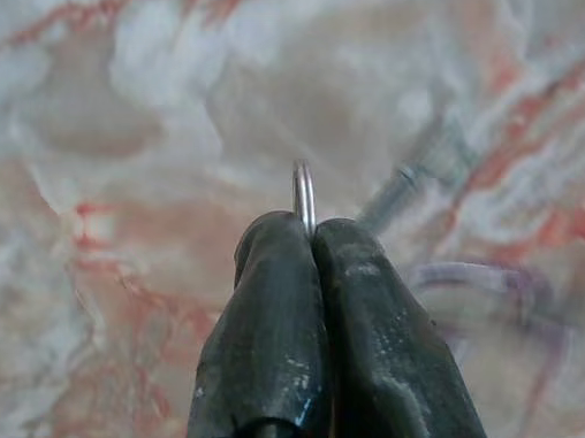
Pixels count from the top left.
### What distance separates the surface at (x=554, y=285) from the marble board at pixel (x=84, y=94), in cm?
About 48.3 centimeters apart.

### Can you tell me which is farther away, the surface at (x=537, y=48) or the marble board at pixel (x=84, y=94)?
The surface at (x=537, y=48).

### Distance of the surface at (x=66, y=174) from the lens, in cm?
The camera is 26.7 centimeters from the surface at (x=66, y=174).

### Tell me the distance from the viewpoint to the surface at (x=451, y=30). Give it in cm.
It's 30.3 centimeters away.

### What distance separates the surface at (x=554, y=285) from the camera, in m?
It's about 0.496 meters away.

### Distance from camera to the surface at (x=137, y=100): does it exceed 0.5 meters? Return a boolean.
false

